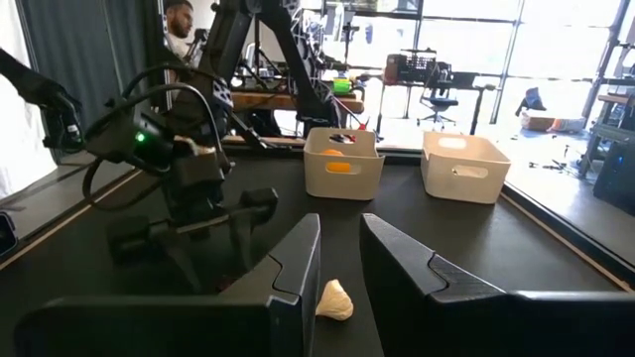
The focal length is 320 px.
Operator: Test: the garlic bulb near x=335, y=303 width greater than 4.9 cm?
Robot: no
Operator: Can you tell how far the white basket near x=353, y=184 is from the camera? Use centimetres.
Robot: 55.9
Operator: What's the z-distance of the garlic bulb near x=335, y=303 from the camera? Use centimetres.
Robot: 30.0
